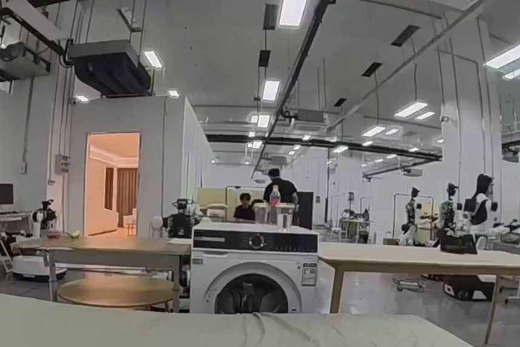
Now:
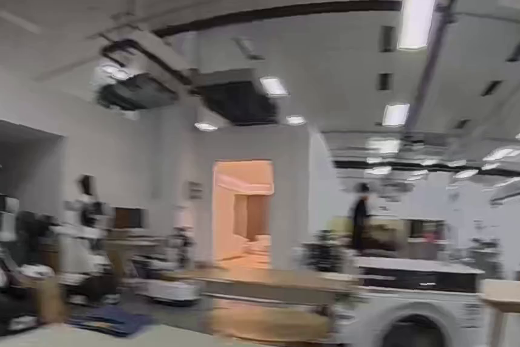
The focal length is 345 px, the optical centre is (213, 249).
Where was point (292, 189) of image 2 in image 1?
[161, 161]
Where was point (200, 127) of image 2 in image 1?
[73, 99]
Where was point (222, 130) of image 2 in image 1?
[94, 102]
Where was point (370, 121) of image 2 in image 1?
[248, 96]
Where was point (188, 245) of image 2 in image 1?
[50, 219]
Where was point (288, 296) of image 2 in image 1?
[133, 261]
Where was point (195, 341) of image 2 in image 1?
[29, 307]
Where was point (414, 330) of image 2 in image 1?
[258, 291]
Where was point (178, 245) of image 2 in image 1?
[41, 219]
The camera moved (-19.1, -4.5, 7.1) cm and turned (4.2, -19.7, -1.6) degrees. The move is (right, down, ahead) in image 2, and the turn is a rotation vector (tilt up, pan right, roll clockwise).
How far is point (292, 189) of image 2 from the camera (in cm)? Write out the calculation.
Same point in image 1: (161, 161)
Lens distortion: small
With the camera's turn undone = (161, 161) rotated by (-4.2, 19.7, 1.6) degrees = (283, 187)
Disparity in x = 283 − 292 = -9 px, too small to triangulate
Depth ≈ 640.1 cm
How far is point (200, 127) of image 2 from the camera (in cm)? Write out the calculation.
Same point in image 1: (73, 99)
Lens distortion: too large to triangulate
Depth ≈ 697.1 cm
